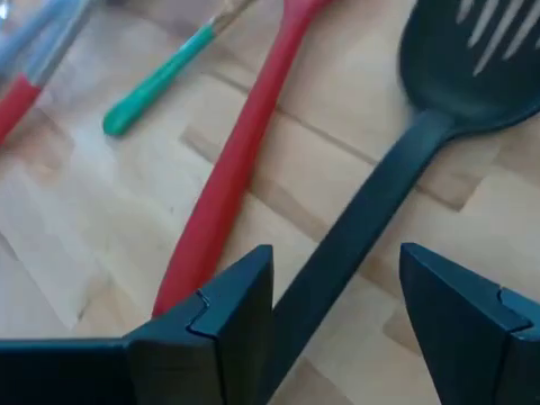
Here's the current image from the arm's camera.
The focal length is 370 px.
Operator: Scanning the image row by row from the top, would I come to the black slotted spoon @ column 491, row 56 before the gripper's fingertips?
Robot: Yes.
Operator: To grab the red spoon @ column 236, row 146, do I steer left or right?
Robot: Left.
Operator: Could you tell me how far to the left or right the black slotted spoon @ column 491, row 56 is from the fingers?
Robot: Right 6.6 cm.
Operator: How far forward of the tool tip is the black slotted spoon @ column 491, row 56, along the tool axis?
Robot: ~6.8 cm.
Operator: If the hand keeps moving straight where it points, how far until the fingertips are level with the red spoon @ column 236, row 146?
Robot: ~8.5 cm.
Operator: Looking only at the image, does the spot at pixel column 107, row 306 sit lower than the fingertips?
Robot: Yes.
